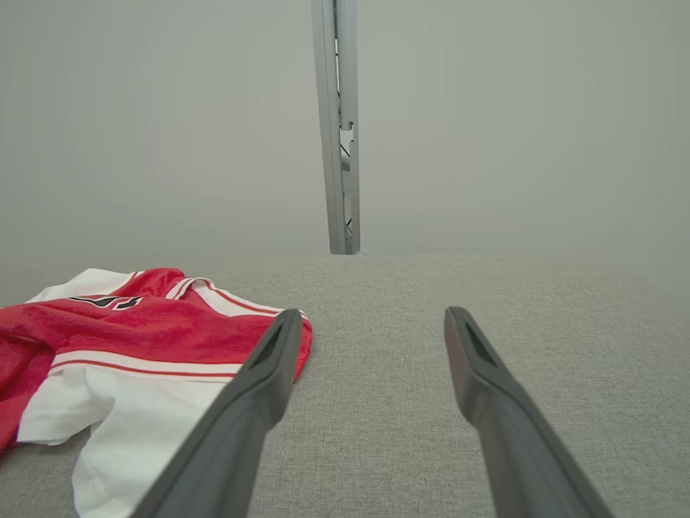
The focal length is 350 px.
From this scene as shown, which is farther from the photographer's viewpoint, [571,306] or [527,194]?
[527,194]

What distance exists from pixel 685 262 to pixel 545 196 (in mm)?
368

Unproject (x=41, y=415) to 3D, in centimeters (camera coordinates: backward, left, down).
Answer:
(-20.5, 17.8, 9.1)

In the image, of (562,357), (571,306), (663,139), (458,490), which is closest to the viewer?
(458,490)

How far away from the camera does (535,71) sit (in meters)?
0.62

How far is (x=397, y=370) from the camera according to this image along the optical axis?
258 mm

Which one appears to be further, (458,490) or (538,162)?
(538,162)

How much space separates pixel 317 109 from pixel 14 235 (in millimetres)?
774

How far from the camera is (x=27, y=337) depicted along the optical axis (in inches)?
9.42

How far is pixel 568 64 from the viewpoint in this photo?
61.0 centimetres

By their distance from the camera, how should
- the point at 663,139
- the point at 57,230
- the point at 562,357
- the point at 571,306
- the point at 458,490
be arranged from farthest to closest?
1. the point at 57,230
2. the point at 663,139
3. the point at 571,306
4. the point at 562,357
5. the point at 458,490

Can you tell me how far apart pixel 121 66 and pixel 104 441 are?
2.385 feet

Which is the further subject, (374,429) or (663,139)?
(663,139)

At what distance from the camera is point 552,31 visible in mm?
595

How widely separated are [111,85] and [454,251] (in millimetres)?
751

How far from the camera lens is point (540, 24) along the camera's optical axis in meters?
0.59

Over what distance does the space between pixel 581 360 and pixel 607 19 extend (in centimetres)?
62.5

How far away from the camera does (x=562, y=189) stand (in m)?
0.69

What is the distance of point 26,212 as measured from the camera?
828 mm

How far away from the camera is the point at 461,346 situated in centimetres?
8.5

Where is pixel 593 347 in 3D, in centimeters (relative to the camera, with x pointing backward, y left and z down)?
(-27.9, -21.0, 7.5)

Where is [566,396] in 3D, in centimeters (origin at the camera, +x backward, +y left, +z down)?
(-23.3, -15.7, 9.7)

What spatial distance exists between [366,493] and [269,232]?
66.4 centimetres
